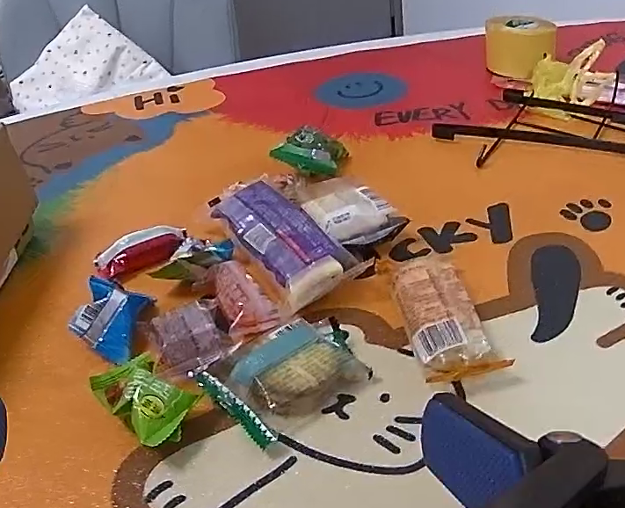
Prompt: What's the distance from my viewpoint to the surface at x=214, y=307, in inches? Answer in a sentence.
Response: From the lens, the surface at x=214, y=307 is about 16.1 in away.

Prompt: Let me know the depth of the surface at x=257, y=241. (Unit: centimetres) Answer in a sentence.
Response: The z-distance from the camera to the surface at x=257, y=241 is 42.5 cm.

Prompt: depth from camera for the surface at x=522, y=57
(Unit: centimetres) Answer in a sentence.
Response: From the lens, the surface at x=522, y=57 is about 65.1 cm away.

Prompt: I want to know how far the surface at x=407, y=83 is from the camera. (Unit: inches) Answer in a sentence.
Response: Looking through the camera, the surface at x=407, y=83 is about 26.8 in away.

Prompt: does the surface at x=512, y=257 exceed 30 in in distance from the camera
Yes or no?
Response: No

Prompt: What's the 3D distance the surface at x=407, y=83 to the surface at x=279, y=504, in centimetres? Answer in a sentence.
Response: As the crow flies, the surface at x=407, y=83 to the surface at x=279, y=504 is 49.6 cm.

